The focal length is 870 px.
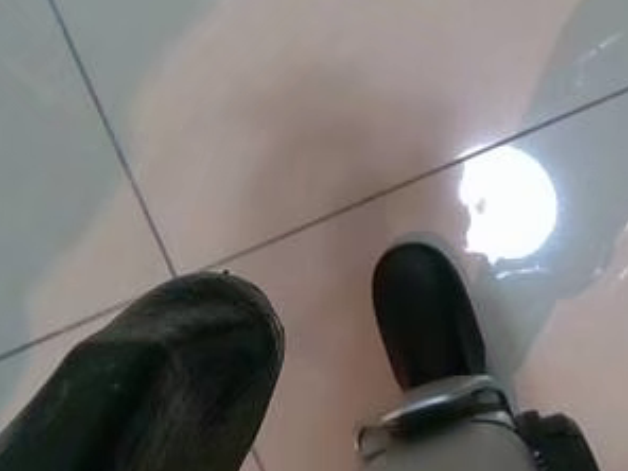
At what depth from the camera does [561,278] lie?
0.652 metres

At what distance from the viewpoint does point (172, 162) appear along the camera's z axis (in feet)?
2.279

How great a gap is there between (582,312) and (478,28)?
0.775ft

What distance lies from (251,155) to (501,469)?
461 millimetres

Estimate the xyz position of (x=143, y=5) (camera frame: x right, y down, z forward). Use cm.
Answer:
(-12.8, -17.6, 68.6)

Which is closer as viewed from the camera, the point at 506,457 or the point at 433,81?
the point at 506,457

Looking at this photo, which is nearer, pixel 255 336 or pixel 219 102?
pixel 255 336

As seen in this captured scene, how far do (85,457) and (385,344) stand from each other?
1.973 feet

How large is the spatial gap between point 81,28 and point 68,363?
66.1 cm

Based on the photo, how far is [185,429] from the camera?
0.263 ft

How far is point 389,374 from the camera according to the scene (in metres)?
0.681

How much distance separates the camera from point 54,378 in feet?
0.255

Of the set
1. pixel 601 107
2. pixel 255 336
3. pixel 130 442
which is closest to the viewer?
pixel 130 442

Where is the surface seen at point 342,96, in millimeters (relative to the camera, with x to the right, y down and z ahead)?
(24, -106, 666)

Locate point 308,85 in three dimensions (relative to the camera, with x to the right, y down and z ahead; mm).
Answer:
(-2, -114, 669)

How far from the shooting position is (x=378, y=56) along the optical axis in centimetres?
65.8

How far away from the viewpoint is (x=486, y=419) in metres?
0.302

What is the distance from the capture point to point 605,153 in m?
0.636

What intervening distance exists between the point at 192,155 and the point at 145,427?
0.628 metres

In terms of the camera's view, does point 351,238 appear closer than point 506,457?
No

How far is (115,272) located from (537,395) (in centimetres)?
34.9

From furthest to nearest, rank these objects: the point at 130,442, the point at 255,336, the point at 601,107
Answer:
1. the point at 601,107
2. the point at 255,336
3. the point at 130,442

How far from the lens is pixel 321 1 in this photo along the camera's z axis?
66.1 cm
